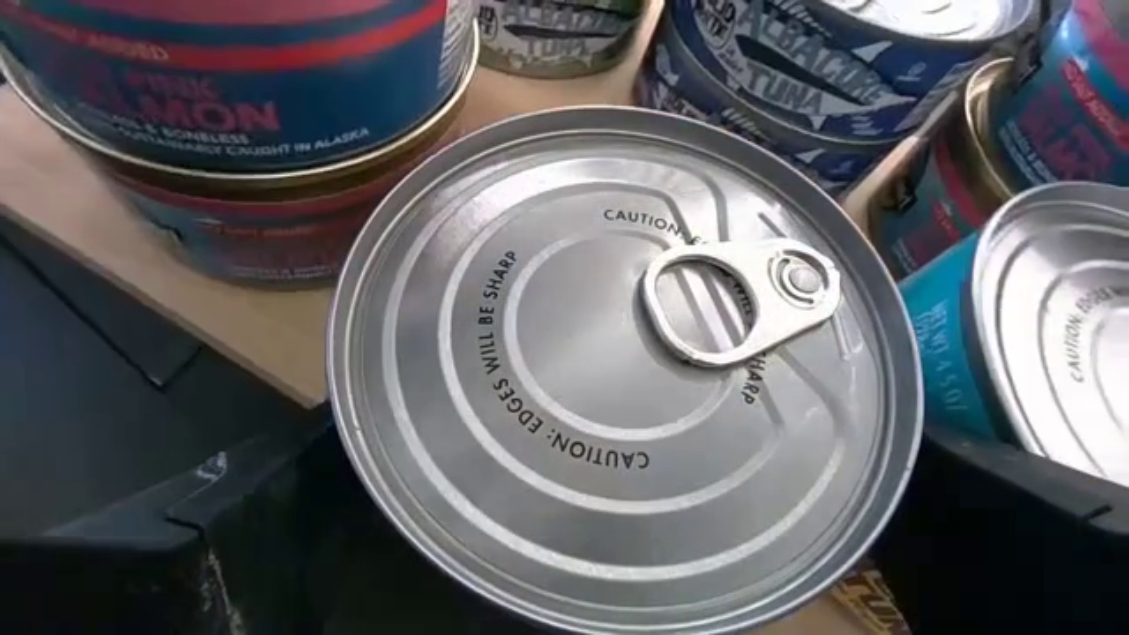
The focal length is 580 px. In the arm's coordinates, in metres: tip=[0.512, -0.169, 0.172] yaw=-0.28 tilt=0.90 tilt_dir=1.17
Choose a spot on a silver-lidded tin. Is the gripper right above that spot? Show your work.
Silver-lidded tin: at (618, 373)
Going straight down, the gripper lands at: (620, 415)
Error right in the picture ≈ -0.007 m
Error up in the picture ≈ -0.005 m, ignoring height (the point only appears above the landing spot because of the viewpoint)
Picture right, in the arm's axes = (cos(yaw), sin(yaw)) = (cos(-0.28), sin(-0.28)) = (0.961, -0.276)
Picture up, in the arm's axes = (-sin(yaw), cos(yaw)) = (0.276, 0.961)
Move = error right * picture right + error up * picture up = -0.007 * (0.961, -0.276) + (-0.005) * (0.276, 0.961) = (-0.008, -0.003) m
Goal = tip + move = (0.512, -0.169) + (-0.008, -0.003) = (0.504, -0.172) m
Length of the move = sqrt((-0.008)^2 + (-0.003)^2) = 0.009 m
Lined up (within 0.02 m)? 0.009 < 0.02, so yes
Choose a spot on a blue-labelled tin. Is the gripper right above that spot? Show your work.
Blue-labelled tin: at (1059, 336)
Going straight down, the gripper lands at: (620, 415)
Error right in the picture ≈ 0.069 m
Error up in the picture ≈ 0.006 m
Picture right, in the arm's axes = (cos(yaw), sin(yaw)) = (cos(-0.28), sin(-0.28)) = (0.961, -0.276)
Picture up, in the arm's axes = (-sin(yaw), cos(yaw)) = (0.276, 0.961)
Move = error right * picture right + error up * picture up = 0.069 * (0.961, -0.276) + 0.006 * (0.276, 0.961) = (0.068, -0.013) m
Goal = tip + move = (0.512, -0.169) + (0.068, -0.013) = (0.580, -0.182) m
Length of the move = sqrt(0.068^2 + (-0.013)^2) = 0.069 m
Lined up (within 0.02 m)? 0.069 >= 0.02, so no
